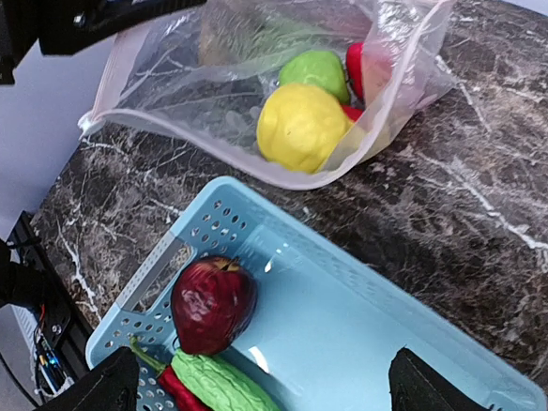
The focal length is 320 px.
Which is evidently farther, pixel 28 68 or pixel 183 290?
pixel 28 68

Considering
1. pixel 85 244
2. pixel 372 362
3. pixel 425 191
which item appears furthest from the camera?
pixel 85 244

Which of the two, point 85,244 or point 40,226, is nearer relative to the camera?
point 85,244

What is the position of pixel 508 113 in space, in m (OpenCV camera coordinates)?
(0.256, -0.101, 0.278)

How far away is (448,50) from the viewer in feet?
1.097

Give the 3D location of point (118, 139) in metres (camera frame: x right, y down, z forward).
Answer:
(-0.249, -0.107, 0.470)

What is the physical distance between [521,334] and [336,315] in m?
0.167

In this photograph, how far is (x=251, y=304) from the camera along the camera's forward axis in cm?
24.4

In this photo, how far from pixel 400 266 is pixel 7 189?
2.158ft

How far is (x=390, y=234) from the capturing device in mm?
276

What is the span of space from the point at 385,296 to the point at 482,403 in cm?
13.6

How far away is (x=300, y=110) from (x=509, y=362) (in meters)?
0.262

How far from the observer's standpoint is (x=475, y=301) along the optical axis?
0.226m

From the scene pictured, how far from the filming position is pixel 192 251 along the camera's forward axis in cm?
27.0

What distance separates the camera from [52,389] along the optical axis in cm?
32.2

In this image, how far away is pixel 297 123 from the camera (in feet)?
0.684

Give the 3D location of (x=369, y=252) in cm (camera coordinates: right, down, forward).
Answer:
(8.5, 4.2, 27.6)

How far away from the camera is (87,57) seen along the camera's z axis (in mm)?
488

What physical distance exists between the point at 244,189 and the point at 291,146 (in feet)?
0.173

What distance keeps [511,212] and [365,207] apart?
0.473 feet

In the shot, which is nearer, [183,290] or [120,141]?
[183,290]

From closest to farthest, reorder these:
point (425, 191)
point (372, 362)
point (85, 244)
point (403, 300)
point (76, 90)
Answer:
point (403, 300), point (372, 362), point (425, 191), point (85, 244), point (76, 90)

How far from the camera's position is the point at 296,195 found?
1.059 feet
